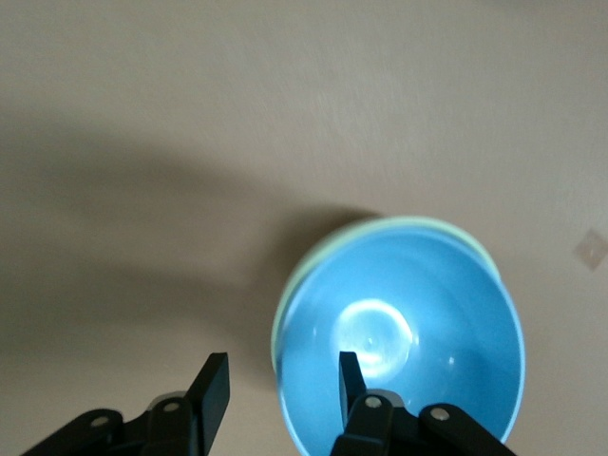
measured depth of the green bowl at pixel column 328, row 249 (m): 0.182
the spot at column 476, row 400 depth value (m): 0.200
measured distance the blue bowl at pixel column 404, row 336 to the spot at column 452, row 279 (m): 0.052
